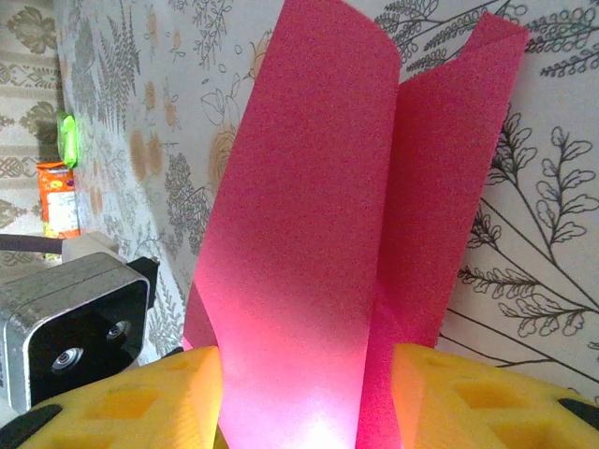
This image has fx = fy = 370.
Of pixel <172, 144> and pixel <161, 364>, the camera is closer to pixel <161, 364>.
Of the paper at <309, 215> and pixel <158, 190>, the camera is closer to the paper at <309, 215>.
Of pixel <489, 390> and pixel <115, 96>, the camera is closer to pixel <489, 390>.
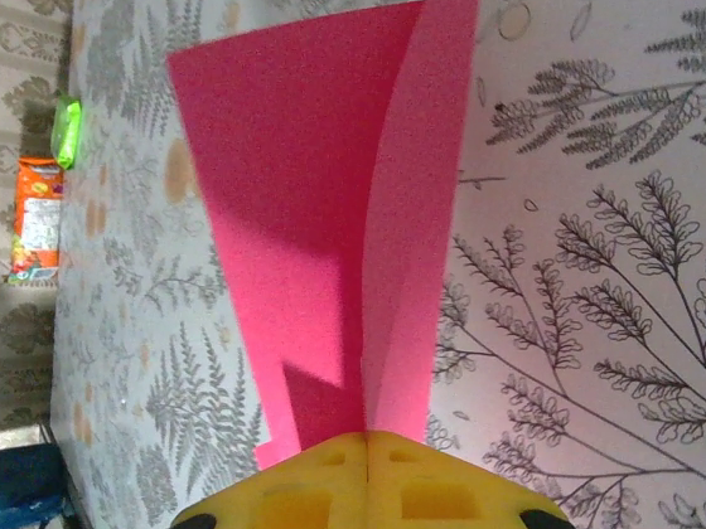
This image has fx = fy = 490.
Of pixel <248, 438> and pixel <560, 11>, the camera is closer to pixel <560, 11>.
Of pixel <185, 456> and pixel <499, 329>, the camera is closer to pixel <499, 329>.
